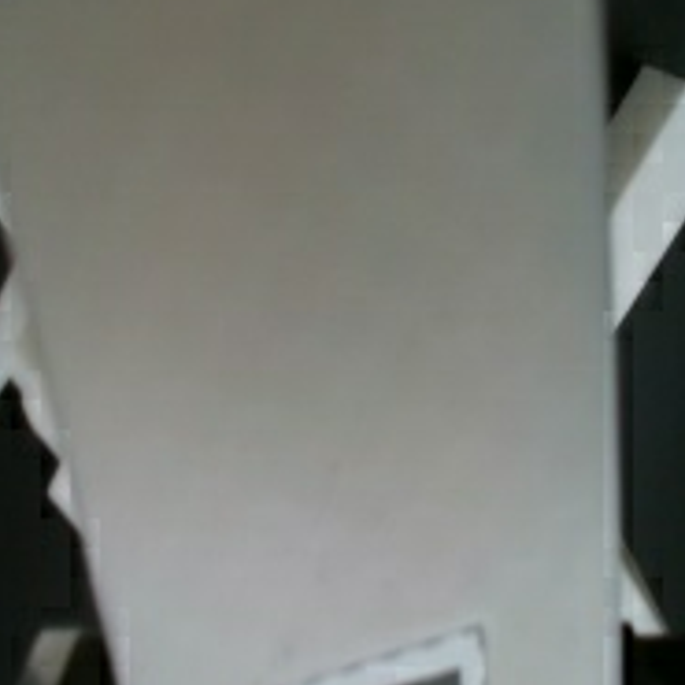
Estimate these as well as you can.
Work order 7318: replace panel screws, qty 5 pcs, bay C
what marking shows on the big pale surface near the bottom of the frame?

a white angular outline with a dark edge

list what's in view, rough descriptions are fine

big pale grey surface, white pieces at the sides, dark background

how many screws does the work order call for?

5 pcs

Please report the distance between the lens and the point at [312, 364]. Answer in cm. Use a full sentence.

The distance between the lens and the point at [312, 364] is 5.1 cm.

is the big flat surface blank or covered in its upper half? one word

blank

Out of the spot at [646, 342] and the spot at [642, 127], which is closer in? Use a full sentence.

Of the two, the spot at [646, 342] and the spot at [642, 127], the one nearest the camera is the spot at [642, 127].

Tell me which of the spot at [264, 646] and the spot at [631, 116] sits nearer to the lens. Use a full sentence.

Measured from the camera, the closer of the spot at [264, 646] and the spot at [631, 116] is the spot at [264, 646].

